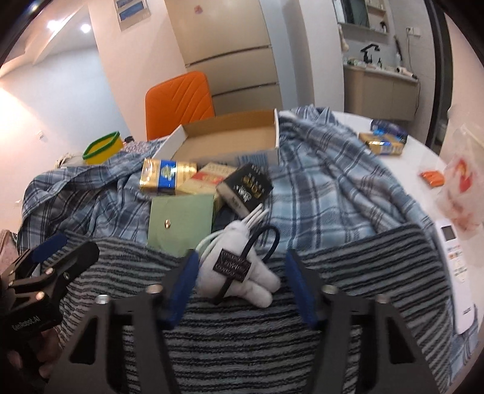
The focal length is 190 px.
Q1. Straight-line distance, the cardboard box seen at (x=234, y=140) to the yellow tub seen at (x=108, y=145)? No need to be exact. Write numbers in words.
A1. fifteen inches

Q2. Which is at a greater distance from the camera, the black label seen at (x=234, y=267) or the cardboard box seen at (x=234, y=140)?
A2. the cardboard box

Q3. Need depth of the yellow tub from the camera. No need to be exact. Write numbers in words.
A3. sixteen inches

